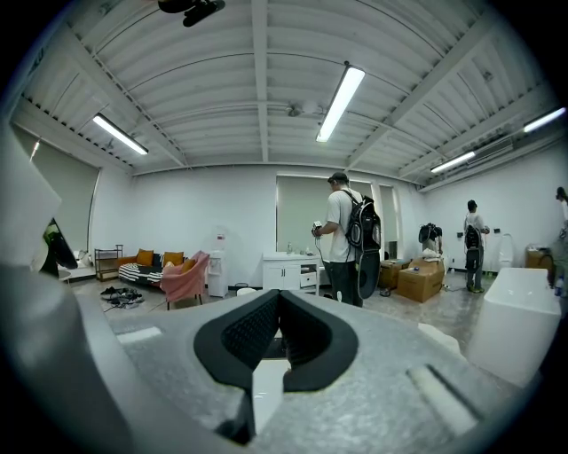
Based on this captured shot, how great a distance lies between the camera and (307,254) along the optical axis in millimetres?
2495

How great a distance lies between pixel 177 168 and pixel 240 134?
1.732 meters

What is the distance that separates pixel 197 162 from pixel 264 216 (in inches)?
75.36

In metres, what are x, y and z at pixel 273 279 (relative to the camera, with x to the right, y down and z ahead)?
(-0.130, 0.910, 2.108)

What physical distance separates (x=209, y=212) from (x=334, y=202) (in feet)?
7.971

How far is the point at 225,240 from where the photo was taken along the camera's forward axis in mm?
2446

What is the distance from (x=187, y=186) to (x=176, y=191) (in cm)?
31.6

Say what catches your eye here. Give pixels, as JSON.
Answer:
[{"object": "backpack", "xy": [366, 227]}]

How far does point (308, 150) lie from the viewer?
2.525m

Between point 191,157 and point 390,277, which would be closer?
point 390,277

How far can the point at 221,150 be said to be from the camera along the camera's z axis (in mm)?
2410

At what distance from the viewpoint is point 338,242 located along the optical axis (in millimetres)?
1191

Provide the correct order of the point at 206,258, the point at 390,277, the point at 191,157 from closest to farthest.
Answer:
the point at 206,258 → the point at 390,277 → the point at 191,157

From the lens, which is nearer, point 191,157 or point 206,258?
point 206,258

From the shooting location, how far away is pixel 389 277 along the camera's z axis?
212.4cm

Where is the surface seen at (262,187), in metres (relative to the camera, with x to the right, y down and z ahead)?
(-0.412, -0.786, 2.770)

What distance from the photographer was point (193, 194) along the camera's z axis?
259.9 cm

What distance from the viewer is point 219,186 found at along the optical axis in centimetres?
267.7
